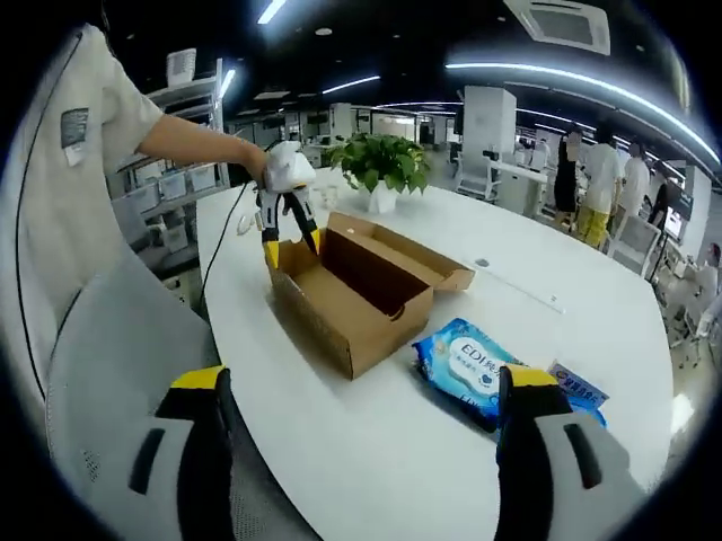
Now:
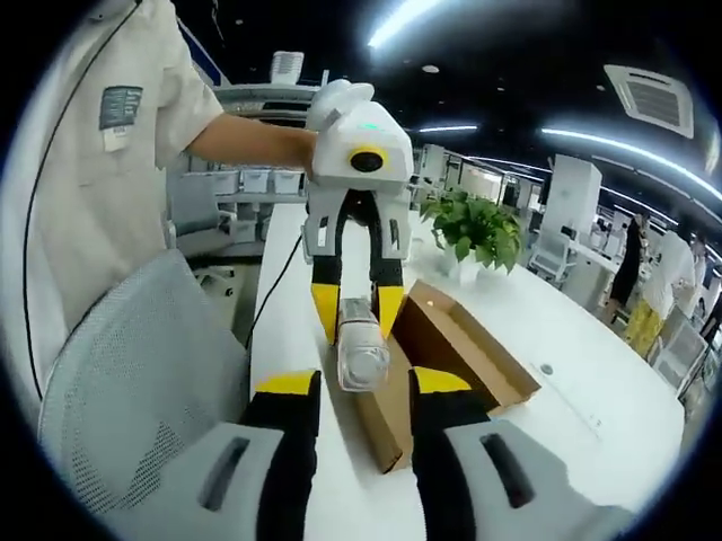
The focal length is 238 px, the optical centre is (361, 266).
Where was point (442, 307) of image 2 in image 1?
[364, 231]
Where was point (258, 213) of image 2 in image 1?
[185, 217]
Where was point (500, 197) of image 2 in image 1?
[416, 137]
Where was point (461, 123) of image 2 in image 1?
[363, 76]
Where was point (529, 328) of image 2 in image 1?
[456, 234]
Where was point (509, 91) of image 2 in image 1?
[405, 37]
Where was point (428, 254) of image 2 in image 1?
[345, 197]
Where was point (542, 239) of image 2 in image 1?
[463, 165]
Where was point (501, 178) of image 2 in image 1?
[414, 120]
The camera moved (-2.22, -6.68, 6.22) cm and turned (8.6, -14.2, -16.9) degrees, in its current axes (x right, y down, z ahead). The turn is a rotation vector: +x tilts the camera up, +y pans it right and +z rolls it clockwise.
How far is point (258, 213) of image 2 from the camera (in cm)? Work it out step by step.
In image 1: (185, 217)
Lens distortion: too large to triangulate
Depth by eye ≈ 259.5 cm
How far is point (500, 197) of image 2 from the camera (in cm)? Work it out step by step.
In image 1: (416, 137)
Lens distortion: too large to triangulate
Depth by eye ≈ 534.7 cm
